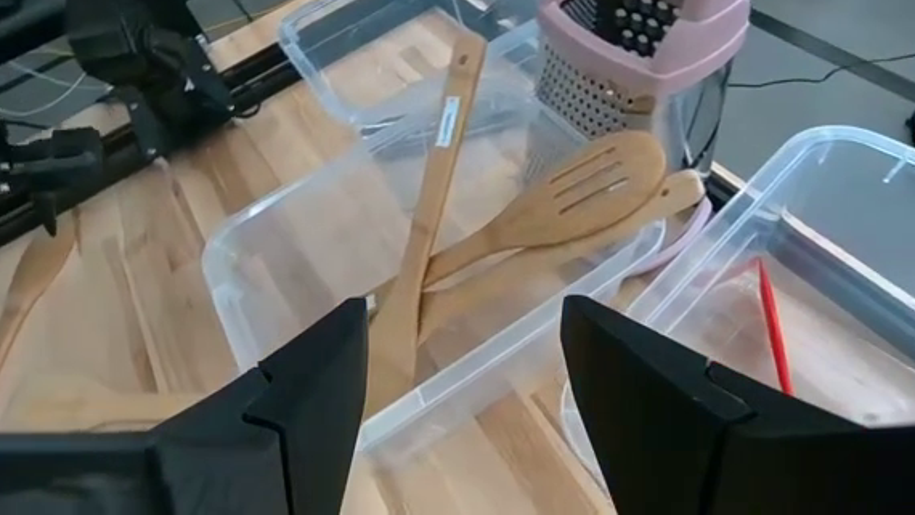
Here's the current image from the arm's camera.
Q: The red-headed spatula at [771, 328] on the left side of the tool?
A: no
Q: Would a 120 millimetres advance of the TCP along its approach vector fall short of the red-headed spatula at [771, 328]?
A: yes
